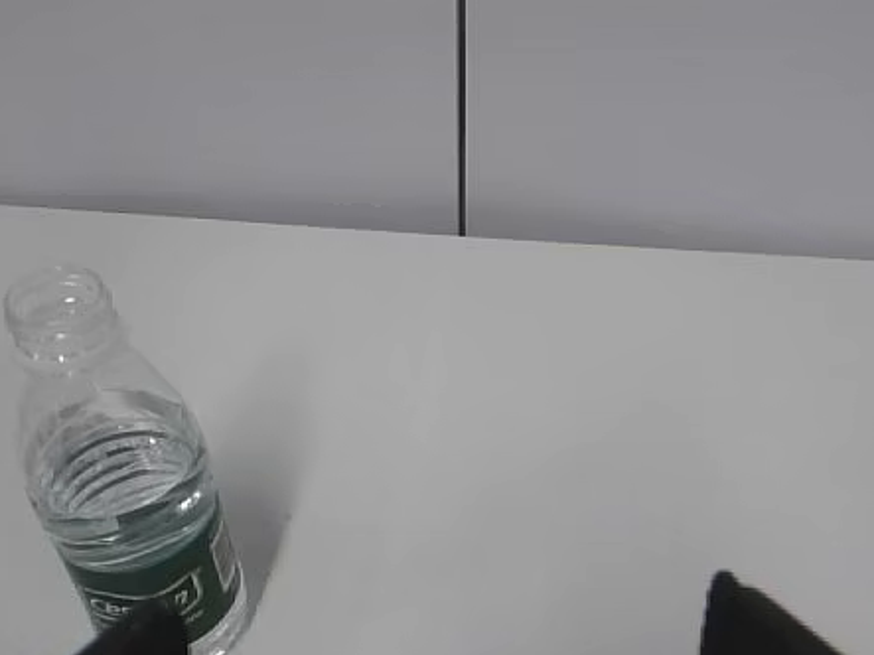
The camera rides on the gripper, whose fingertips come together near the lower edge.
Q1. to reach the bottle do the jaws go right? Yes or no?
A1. no

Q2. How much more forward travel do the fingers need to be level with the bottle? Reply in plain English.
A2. The fingertips would draw even with the bottle after a forward move of 7.3 inches.

